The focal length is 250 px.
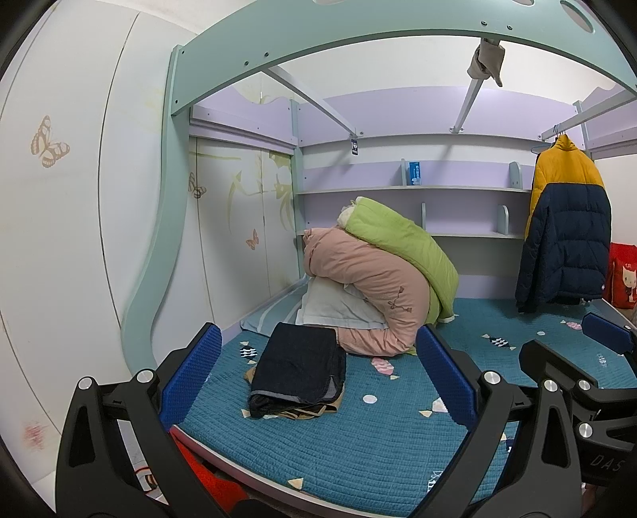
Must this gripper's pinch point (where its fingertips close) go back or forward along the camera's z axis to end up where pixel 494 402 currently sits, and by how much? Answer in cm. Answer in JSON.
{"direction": "back", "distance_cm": 7.9}

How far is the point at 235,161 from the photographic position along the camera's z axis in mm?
969

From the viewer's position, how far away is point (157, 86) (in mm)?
543

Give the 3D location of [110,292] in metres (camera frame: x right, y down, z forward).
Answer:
(-0.595, 0.103, 0.502)

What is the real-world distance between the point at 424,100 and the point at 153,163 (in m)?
1.30

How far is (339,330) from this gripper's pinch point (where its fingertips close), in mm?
778

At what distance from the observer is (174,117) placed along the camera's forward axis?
61.2 centimetres

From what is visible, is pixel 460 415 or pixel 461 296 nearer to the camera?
pixel 460 415

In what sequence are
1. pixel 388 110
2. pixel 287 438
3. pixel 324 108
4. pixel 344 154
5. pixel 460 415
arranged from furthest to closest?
pixel 344 154, pixel 388 110, pixel 324 108, pixel 287 438, pixel 460 415

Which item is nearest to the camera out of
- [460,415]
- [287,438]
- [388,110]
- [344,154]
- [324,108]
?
[460,415]

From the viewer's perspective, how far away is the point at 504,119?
875mm

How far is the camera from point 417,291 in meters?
0.80

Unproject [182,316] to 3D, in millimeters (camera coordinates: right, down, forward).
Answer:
(-484, 213, 753)

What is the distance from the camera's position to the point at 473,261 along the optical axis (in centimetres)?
116.1

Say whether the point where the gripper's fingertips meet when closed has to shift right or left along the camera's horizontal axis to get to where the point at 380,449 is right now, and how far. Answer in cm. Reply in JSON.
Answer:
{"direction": "right", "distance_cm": 14.7}

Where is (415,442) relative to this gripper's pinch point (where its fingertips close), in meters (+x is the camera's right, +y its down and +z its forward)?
(0.239, 0.422, 0.307)

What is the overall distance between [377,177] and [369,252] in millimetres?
601

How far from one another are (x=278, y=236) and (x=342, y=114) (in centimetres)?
79.6

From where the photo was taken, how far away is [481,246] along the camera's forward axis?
1126mm

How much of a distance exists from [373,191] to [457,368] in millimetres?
1278

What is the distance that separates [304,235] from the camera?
103.4 cm

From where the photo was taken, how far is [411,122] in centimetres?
110.6

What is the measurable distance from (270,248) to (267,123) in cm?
65.3

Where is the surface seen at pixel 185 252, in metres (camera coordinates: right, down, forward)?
(-0.468, -0.014, 0.767)

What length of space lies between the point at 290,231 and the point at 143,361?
105.6 centimetres

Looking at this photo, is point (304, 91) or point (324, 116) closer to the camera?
point (304, 91)

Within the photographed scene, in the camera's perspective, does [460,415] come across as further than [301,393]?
No
